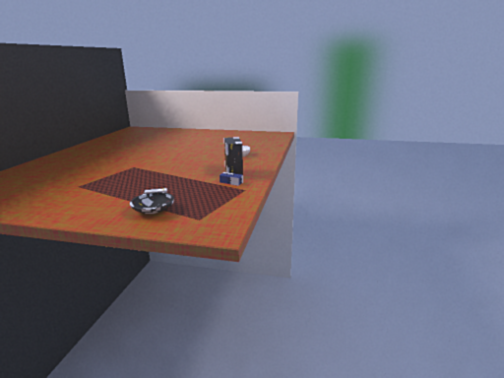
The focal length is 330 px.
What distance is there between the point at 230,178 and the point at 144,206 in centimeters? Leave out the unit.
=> 25.1
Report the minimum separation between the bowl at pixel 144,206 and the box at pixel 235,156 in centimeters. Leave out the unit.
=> 21.3
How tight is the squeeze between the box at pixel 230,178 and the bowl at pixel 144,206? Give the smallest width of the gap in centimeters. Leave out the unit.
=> 17.9
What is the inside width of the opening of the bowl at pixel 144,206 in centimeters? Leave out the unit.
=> 9.0
